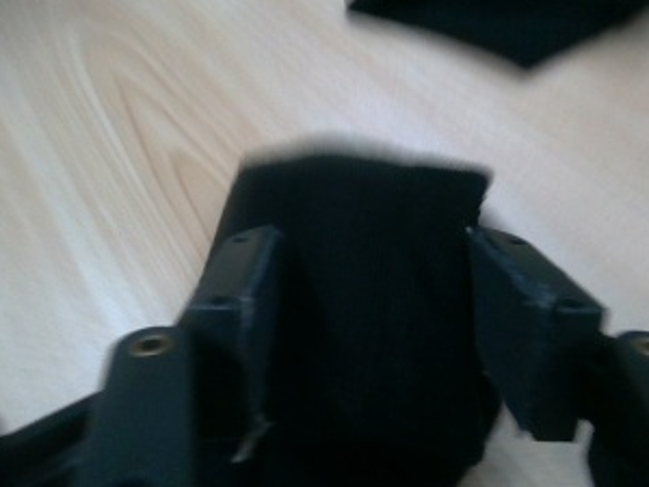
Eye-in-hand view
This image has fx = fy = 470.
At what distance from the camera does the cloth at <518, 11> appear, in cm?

17.4 cm from the camera.

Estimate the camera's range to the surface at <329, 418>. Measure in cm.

Its depth is about 9.0 cm.

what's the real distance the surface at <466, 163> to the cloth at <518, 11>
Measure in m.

Approximately 0.068 m.

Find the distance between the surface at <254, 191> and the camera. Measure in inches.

The depth is 5.0 in.

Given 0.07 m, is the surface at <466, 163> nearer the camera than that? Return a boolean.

false

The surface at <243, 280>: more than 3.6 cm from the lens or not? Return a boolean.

true

